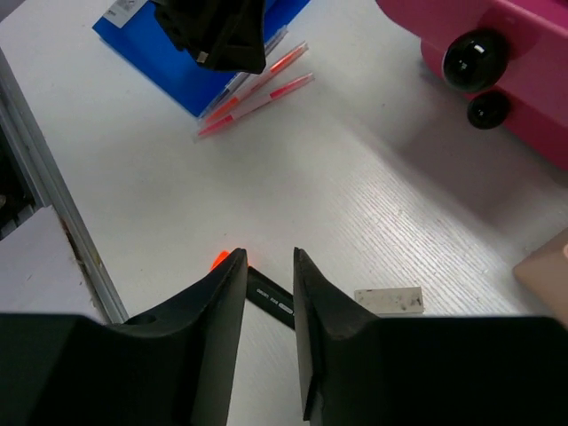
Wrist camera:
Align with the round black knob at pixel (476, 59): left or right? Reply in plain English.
Measured against the claw, the round black knob at pixel (476, 59) lies right.
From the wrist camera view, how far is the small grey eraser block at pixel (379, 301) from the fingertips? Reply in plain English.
The straight-line distance between the gripper tips and the small grey eraser block at pixel (379, 301) is 17.3 centimetres.
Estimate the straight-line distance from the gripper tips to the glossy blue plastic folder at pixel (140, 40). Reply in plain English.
The separation between the fingertips and the glossy blue plastic folder at pixel (140, 40) measures 43.3 centimetres.
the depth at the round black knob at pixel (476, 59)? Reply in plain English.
The round black knob at pixel (476, 59) lies at roughly 17.0 centimetres from the camera.
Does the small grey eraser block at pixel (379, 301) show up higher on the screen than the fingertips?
No.
